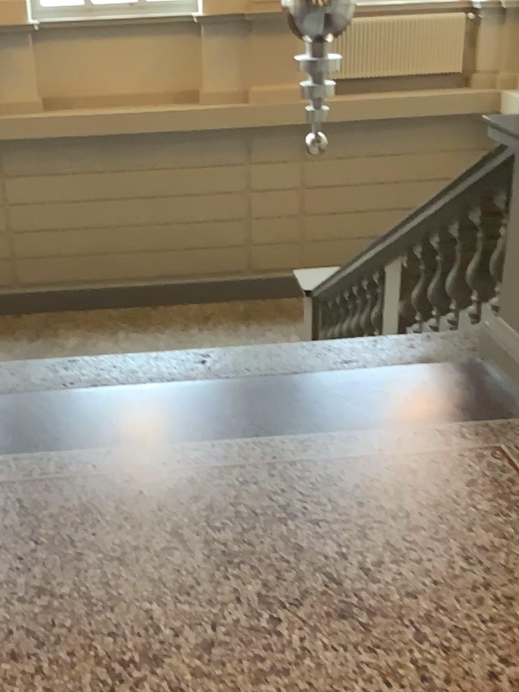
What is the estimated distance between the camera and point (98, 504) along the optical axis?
113 inches

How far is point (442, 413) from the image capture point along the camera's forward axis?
348 centimetres

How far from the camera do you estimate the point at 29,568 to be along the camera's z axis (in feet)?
8.38

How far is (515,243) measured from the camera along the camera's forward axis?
4.13 meters

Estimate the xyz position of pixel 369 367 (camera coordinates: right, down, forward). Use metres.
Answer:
(0.43, 0.09, 3.88)

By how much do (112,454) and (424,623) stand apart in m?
1.27

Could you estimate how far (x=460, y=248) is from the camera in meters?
4.84

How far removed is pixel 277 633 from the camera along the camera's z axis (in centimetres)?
230

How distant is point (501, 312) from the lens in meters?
4.23

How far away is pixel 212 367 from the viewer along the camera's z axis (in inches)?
155

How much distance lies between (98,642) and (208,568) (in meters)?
0.40

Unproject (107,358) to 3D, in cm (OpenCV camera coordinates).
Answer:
(-63, 5, 405)

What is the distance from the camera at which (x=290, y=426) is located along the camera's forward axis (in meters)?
3.39

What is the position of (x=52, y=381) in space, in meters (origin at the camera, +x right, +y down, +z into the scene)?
(-0.82, 0.14, 3.80)

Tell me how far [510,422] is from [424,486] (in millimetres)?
578
